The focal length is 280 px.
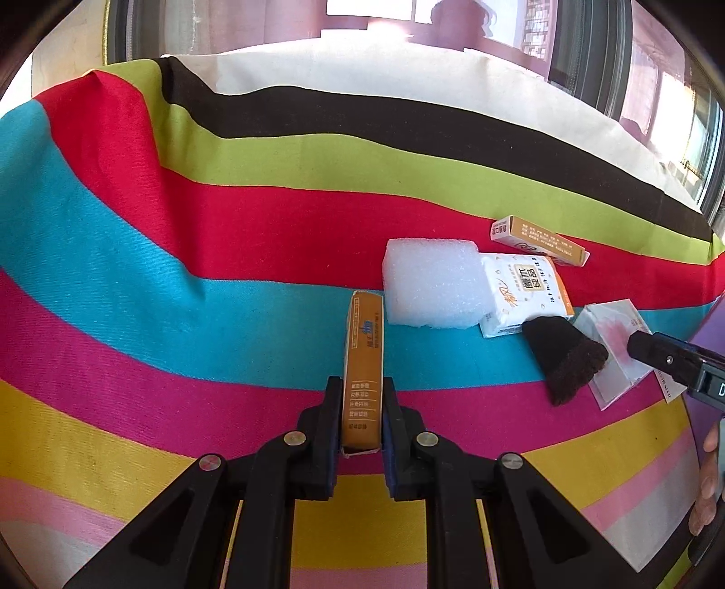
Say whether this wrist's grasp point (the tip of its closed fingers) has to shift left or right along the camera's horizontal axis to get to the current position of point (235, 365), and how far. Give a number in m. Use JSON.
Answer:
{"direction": "left", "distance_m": 0.064}

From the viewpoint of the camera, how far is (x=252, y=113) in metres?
0.157

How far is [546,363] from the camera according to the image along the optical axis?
5.28 inches

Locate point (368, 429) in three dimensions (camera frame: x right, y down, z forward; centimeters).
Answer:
(0.3, 4.0, 9.0)

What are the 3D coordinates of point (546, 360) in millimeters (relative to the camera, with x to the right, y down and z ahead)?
(109, 28, 134)

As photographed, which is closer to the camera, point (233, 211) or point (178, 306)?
point (178, 306)

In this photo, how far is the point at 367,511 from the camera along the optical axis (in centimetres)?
9.8

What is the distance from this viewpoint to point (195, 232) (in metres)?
0.151

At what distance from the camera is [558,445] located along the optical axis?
0.116 meters

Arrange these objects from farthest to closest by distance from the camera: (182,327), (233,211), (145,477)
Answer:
(233,211), (182,327), (145,477)

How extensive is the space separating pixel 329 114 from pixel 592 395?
270 mm

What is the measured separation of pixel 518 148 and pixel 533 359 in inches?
6.33

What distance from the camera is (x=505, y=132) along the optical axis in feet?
0.532

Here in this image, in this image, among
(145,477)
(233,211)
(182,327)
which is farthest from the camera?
(233,211)

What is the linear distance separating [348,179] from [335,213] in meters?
0.027

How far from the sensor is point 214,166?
0.157m

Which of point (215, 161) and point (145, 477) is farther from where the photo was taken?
point (215, 161)

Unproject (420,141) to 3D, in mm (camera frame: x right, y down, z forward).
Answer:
(45, -124, 171)

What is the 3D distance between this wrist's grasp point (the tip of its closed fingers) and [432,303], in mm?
58

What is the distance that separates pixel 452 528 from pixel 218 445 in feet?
0.360

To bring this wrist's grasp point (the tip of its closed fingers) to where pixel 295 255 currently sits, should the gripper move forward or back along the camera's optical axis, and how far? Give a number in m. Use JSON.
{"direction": "forward", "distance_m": 0.035}

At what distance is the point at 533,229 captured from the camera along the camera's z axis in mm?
163

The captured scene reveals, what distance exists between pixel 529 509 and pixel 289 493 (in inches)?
2.30

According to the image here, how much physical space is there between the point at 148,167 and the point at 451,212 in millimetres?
199

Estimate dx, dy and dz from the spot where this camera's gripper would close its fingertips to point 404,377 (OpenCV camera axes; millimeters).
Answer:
(24, -1, 12)

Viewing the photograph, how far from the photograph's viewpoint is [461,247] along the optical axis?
15.6 cm

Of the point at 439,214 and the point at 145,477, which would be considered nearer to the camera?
the point at 145,477
